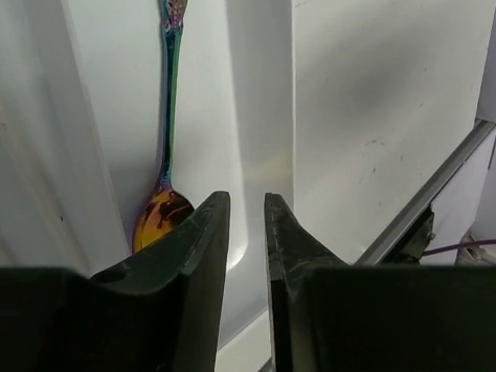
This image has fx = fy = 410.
For alignment with the iridescent spoon, what lateral step should the arm take? A rough figure will do. Reply in plain English.
Answer: Lining my fingers up with the iridescent spoon takes a sideways move of 4 centimeters left.
Checking: how far is the iridescent spoon from my camera right now? A rough figure will do. Reply in plain English.
Answer: The iridescent spoon sits 20 centimeters from the camera.
